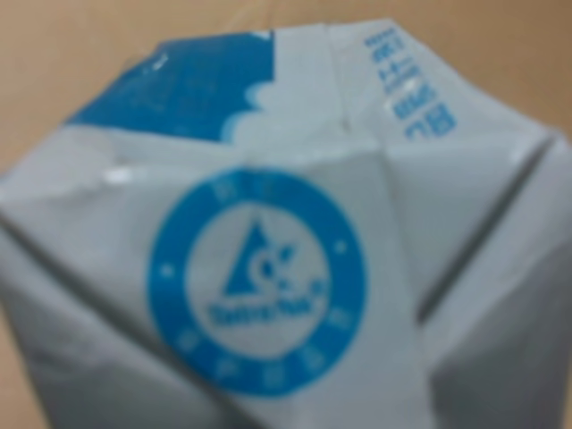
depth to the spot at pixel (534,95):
400 mm
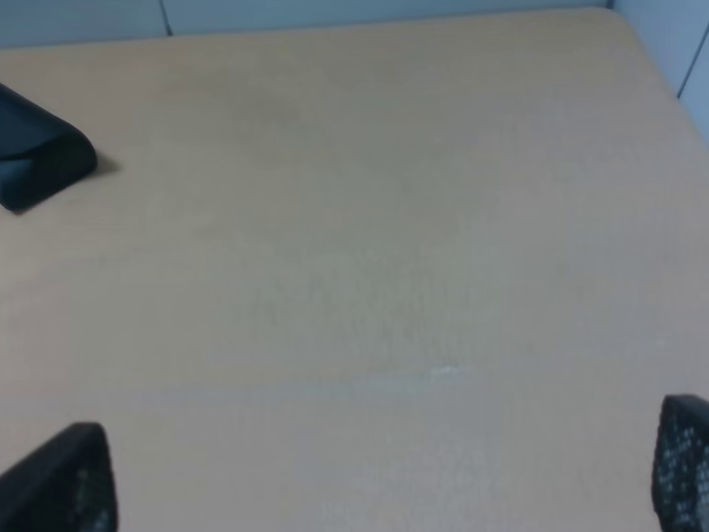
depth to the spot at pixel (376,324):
437 mm
